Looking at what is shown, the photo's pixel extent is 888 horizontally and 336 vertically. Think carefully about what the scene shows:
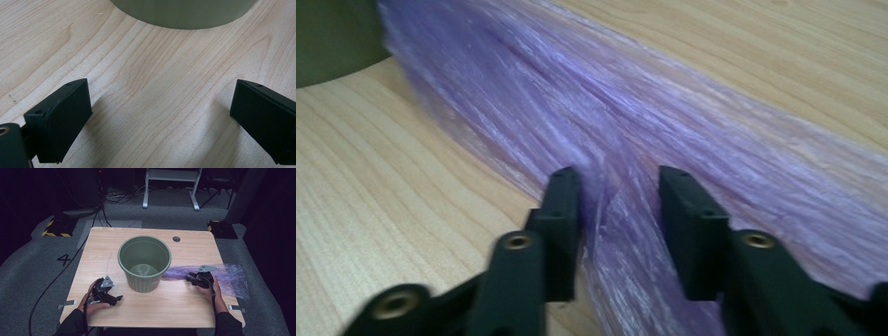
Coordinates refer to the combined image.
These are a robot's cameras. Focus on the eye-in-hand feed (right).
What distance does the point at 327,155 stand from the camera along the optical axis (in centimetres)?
12.8

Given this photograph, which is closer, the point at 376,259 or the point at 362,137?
the point at 376,259

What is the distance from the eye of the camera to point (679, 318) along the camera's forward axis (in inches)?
3.01

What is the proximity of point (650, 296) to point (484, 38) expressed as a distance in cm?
14.0

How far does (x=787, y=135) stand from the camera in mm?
132

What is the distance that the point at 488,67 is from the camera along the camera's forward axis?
0.139m

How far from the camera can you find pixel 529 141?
112 mm

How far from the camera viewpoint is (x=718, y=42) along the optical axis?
0.167 m

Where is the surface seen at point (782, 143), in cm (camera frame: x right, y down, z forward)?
(8.2, -1.0, 12.9)

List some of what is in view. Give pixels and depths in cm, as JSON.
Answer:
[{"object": "bag", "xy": [611, 140], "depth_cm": 11.2}]

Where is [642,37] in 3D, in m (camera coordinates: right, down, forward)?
(0.029, -0.073, 0.170)

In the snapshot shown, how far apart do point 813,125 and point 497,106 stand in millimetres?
138

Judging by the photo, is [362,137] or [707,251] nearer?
[707,251]

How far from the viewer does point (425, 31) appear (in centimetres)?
14.7

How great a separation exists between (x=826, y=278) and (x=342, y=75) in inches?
8.64

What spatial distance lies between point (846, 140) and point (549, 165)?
0.419 ft

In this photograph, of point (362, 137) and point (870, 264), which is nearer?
point (870, 264)

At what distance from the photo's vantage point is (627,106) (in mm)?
129
